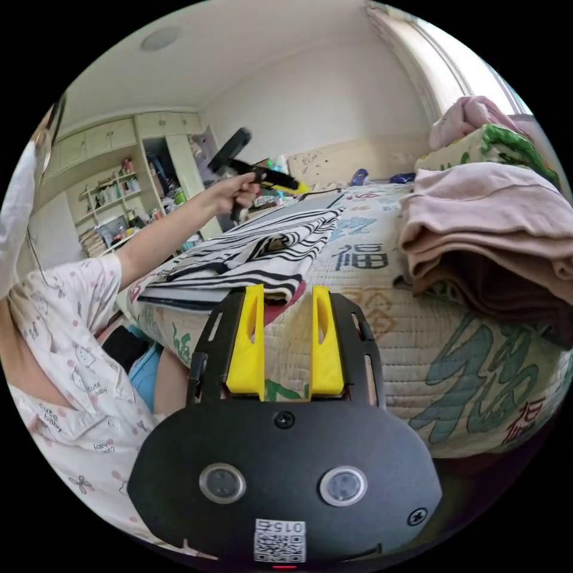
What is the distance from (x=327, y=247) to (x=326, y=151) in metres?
3.366

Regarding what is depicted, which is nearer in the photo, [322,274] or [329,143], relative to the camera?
[322,274]

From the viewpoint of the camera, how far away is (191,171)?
9.909 feet

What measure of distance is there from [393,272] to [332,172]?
335.8 centimetres

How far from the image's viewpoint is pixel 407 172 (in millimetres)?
2059

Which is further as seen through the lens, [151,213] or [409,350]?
[151,213]

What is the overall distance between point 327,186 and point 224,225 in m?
2.978

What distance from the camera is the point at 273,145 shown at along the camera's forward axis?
282.3cm

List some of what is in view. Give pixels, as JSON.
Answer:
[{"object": "t-shirt", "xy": [256, 251]}]

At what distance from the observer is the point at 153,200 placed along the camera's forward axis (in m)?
2.591

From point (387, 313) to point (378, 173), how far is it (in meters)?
3.372

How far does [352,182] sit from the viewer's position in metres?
2.503

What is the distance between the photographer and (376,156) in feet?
7.165

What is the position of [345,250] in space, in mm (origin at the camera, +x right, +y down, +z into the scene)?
(140, -96, 379)

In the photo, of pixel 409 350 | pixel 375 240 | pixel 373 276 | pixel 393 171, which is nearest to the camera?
pixel 409 350

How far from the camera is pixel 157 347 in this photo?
2.643 feet

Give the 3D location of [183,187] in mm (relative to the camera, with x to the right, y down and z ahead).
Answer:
(-2340, -2343, 2962)

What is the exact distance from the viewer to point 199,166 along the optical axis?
3267 millimetres
